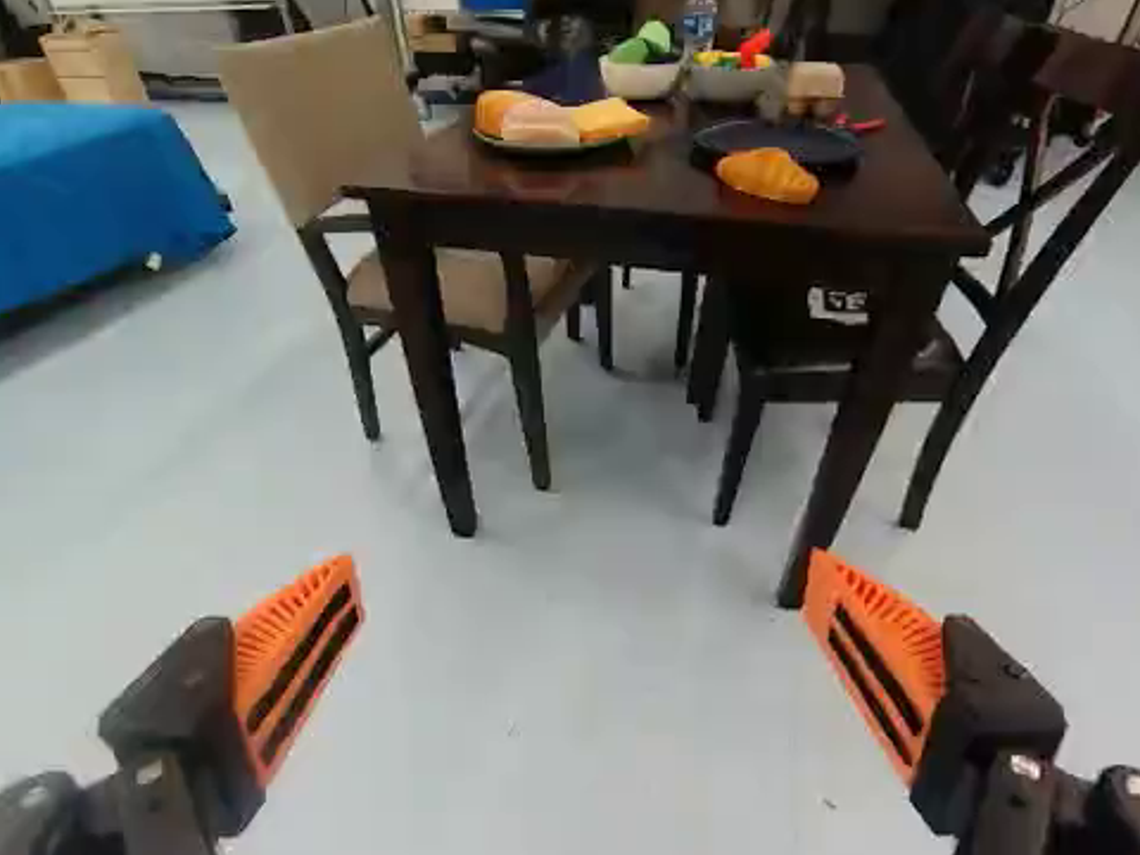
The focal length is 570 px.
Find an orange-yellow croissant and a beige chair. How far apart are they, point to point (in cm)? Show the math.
Orange-yellow croissant: pixel (768, 174), depth ≈ 64.4 cm
Beige chair: pixel (328, 127), depth ≈ 99.7 cm
Difference across the image ≈ 71.1 cm
Depth difference = 99.7 - 64.4 = 35.3 cm
Straight-line distance = √(difference across the image² + depth difference²) = √(71.1² + 35.3²) = 79.4 cm
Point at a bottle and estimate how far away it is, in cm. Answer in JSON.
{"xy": [697, 17], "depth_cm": 102.9}
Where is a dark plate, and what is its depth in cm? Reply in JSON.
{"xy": [811, 146], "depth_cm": 78.0}
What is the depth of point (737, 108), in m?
1.03
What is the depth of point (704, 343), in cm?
130.1
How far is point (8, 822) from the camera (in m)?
0.10
